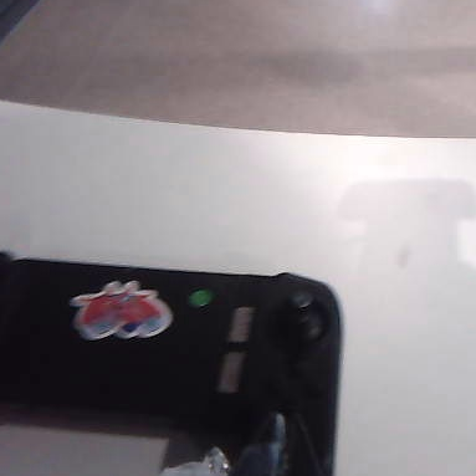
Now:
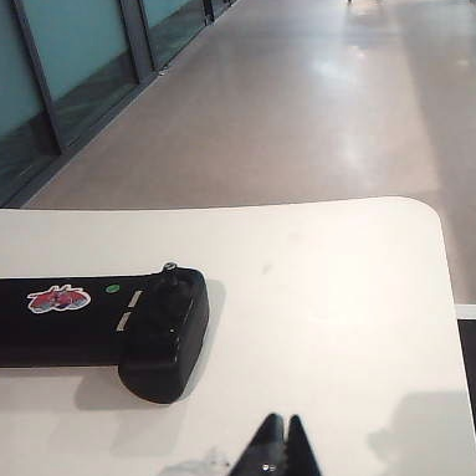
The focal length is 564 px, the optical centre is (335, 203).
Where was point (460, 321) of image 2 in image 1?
out of view
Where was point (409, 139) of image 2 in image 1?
out of view
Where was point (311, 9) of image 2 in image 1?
out of view
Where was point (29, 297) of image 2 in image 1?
[73, 304]
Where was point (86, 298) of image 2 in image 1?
[164, 315]
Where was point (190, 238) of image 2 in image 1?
[286, 185]
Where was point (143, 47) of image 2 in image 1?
out of view
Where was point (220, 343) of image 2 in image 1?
[361, 397]
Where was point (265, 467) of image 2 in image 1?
on the gripper
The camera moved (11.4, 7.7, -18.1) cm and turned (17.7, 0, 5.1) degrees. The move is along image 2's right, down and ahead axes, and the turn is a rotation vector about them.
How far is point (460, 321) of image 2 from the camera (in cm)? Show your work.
Same point in image 1: out of view, so can't triangulate
Depth ≈ 72.0 cm
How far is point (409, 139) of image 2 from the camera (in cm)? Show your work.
Same point in image 1: out of view, so can't triangulate
Depth ≈ 252.9 cm
